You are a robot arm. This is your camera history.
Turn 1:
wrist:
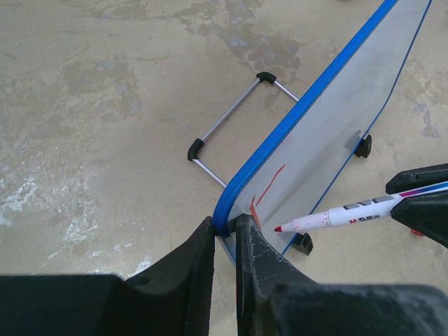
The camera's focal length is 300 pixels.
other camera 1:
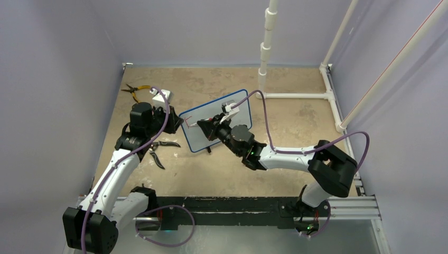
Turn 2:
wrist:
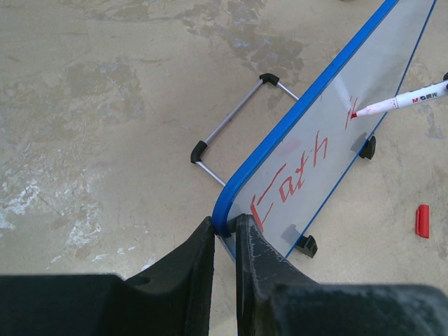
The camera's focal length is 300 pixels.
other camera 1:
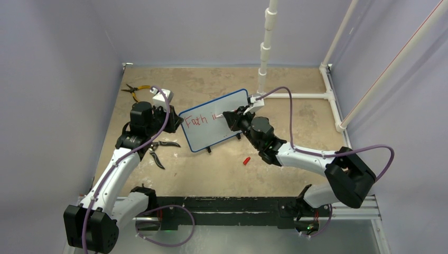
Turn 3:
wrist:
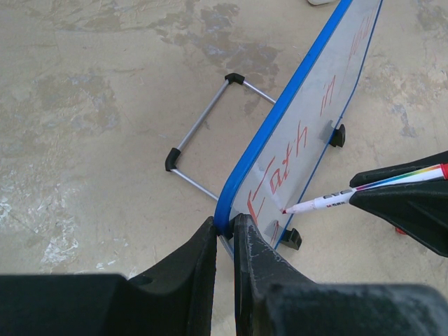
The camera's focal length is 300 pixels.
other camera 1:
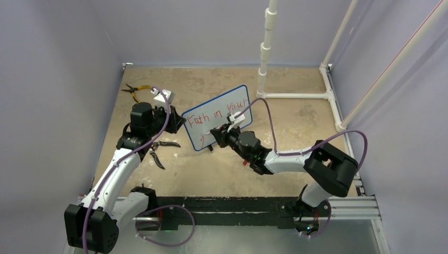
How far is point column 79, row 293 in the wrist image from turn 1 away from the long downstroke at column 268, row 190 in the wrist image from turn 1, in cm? 12.5 centimetres.
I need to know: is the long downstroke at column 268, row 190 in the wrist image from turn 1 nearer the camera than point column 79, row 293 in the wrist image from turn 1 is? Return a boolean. False
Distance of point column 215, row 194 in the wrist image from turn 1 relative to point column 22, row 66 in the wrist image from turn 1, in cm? 24.4 centimetres.
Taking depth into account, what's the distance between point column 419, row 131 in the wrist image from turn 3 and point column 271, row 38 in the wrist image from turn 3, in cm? 26.0 centimetres.
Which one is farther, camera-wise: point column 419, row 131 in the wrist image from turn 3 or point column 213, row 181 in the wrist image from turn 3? Point column 419, row 131 in the wrist image from turn 3.
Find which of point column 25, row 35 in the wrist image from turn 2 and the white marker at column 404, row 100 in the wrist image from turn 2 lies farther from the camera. Point column 25, row 35 in the wrist image from turn 2.
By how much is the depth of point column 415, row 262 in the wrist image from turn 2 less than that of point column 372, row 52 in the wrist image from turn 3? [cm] 10.7 centimetres.
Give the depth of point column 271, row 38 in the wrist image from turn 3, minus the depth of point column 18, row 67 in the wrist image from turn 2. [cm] 8.8 centimetres.
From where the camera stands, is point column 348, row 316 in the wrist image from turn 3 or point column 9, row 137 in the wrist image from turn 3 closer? Point column 348, row 316 in the wrist image from turn 3.
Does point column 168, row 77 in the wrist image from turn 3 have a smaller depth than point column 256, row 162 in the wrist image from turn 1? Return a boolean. False
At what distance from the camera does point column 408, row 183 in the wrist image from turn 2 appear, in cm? 37.5 centimetres.
